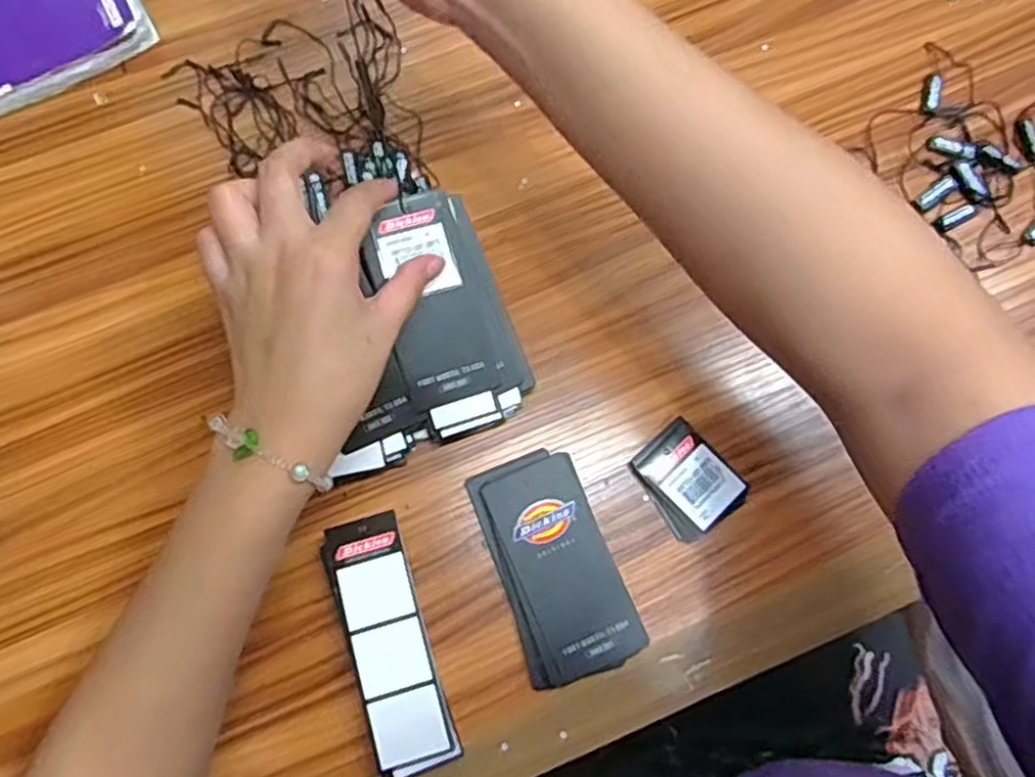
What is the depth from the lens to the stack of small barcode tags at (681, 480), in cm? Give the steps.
Edge pixels: (653, 438), (720, 521)
True size across the line of sight ~ 5.8 cm
Size in the image = sqrt((720 - 653)**2 + (521 - 438)**2) = 107 px
Focal length ~ 720 px
Depth = focal length * true size / size in the image = 720 * 5.8 / 107 = 39.0 cm
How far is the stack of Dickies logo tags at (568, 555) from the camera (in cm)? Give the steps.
Edge pixels: (523, 455), (597, 673)
True size across the line of sight ~ 12.2 cm
Size in the image = sqrt((597 - 523)**2 + (673 - 455)**2) = 230 px
Depth = focal length * true size / size in the image = 720 * 12.2 / 230 = 38.2 cm
